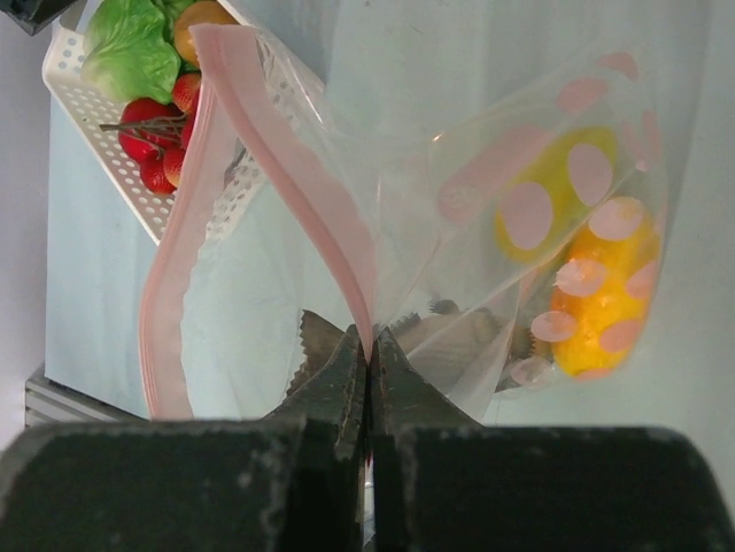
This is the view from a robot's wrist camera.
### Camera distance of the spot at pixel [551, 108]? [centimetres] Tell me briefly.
It's 35.8cm away.

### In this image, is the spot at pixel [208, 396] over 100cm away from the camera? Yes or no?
no

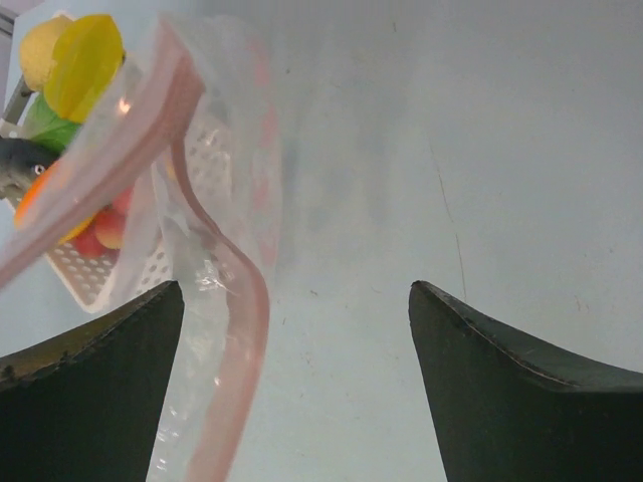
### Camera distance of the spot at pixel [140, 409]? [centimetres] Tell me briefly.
It's 10.8cm away.

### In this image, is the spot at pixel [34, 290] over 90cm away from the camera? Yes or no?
no

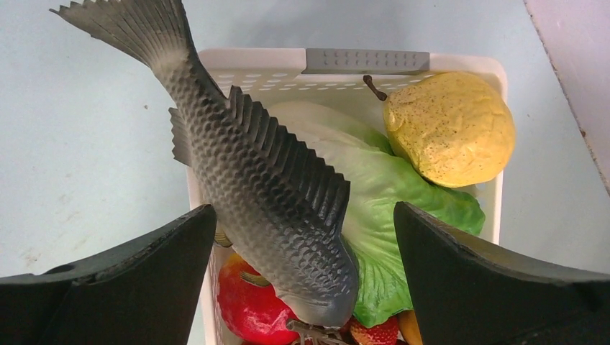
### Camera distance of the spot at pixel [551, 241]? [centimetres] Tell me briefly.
It's 37.3cm away.

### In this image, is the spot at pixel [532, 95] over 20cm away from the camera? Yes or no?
yes

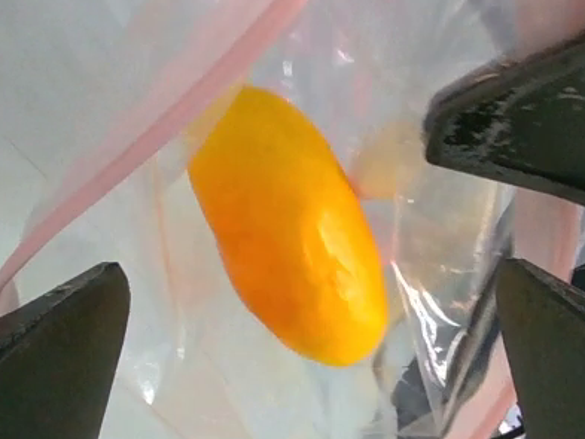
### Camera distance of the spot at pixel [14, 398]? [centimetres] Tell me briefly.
It's 9.6cm away.

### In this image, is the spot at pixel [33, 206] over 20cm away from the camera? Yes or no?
yes

